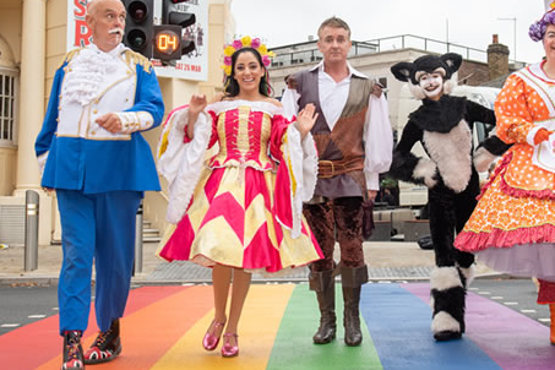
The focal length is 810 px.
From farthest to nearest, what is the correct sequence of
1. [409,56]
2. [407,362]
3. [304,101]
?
1. [409,56]
2. [304,101]
3. [407,362]

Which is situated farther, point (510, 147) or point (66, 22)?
point (66, 22)

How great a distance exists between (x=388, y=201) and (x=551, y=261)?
24.4 m

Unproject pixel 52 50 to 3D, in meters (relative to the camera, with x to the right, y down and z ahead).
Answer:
(-4.82, -2.87, 17.45)

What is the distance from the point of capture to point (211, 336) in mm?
4978

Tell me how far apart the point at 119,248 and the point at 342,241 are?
1.46 metres

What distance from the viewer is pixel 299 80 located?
17.8 feet

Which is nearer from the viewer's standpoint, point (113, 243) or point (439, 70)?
point (113, 243)

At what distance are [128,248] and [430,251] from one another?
9834mm

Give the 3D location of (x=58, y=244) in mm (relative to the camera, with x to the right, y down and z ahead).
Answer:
(-4467, 1208, 16724)

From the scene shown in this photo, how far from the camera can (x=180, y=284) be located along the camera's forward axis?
10.4 meters

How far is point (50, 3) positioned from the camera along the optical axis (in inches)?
689

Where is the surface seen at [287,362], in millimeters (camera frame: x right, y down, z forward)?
(57, 1007, 4639)

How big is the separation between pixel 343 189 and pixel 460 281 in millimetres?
1000

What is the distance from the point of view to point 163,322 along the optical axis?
650 cm

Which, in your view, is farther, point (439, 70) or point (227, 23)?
point (227, 23)

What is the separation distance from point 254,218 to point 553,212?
5.50 ft

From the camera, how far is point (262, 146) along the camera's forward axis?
4849mm

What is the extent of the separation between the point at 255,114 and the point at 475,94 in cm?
1165

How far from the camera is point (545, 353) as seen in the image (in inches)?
192

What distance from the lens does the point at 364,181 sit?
206 inches

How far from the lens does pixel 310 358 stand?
475 cm

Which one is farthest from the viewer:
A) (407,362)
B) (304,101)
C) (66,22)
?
(66,22)
